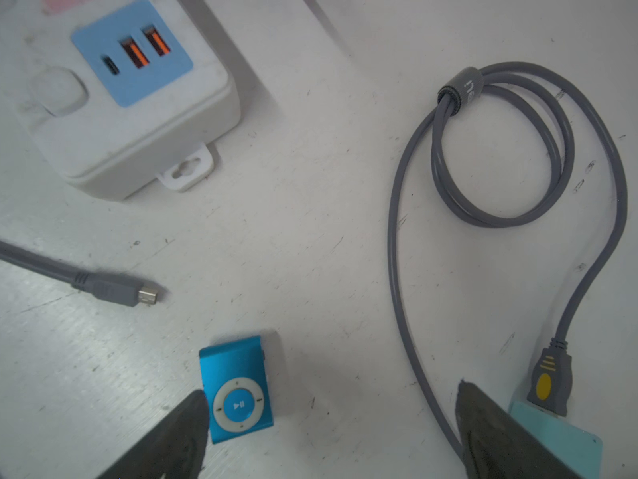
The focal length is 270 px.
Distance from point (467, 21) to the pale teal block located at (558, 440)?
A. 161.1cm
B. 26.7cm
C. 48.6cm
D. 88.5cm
B
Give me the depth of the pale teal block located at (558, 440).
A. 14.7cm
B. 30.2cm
A
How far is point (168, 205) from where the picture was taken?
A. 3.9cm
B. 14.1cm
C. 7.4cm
B
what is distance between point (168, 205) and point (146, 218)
1.2cm
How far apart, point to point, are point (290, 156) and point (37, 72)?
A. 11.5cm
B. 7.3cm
A
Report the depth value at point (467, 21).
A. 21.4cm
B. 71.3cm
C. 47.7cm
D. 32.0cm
A
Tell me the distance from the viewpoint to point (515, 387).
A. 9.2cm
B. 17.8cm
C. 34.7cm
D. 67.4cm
B
